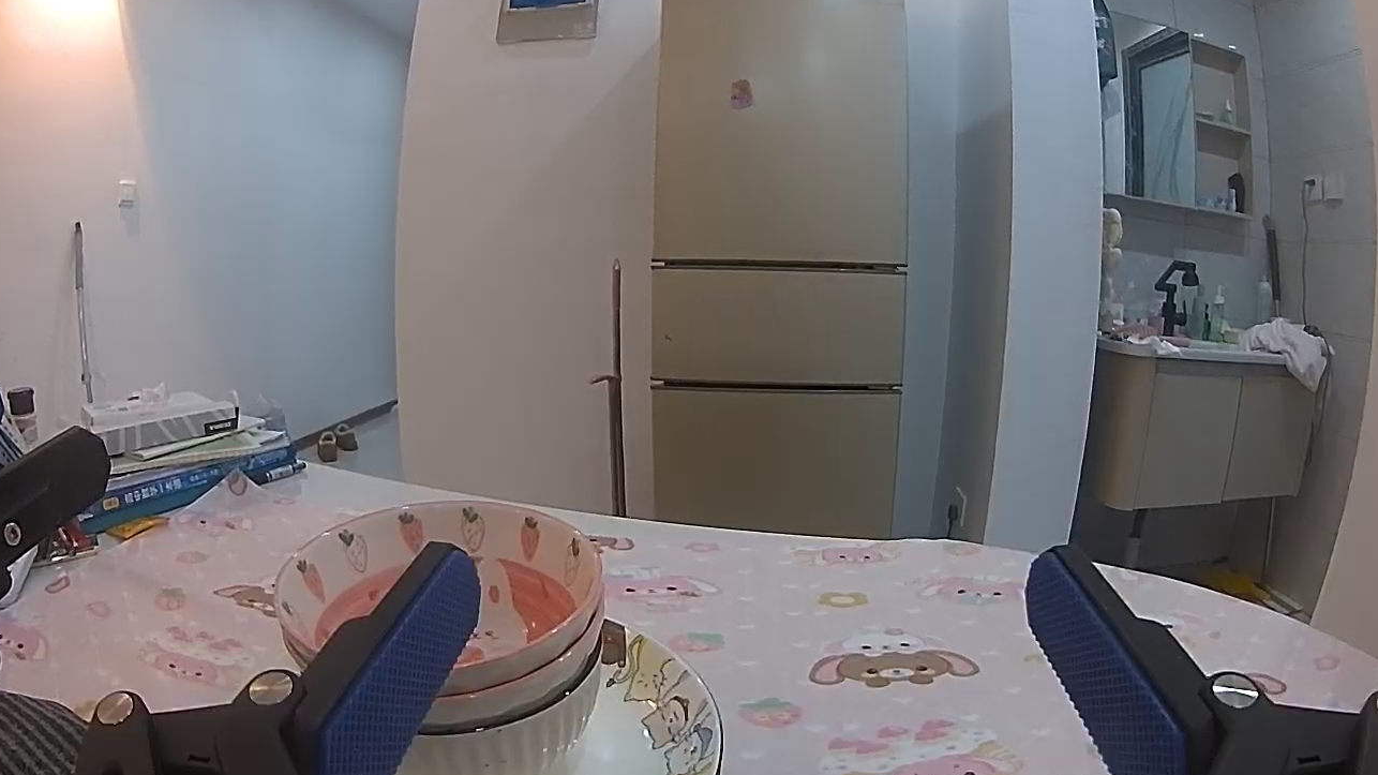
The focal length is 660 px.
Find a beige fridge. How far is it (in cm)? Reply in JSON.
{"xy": [782, 153], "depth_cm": 129.2}
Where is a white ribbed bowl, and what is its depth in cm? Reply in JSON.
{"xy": [484, 762], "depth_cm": 16.6}
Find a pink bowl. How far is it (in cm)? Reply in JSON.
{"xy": [538, 569], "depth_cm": 25.3}
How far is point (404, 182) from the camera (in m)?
1.806
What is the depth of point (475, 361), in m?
1.854
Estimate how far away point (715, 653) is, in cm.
36.6
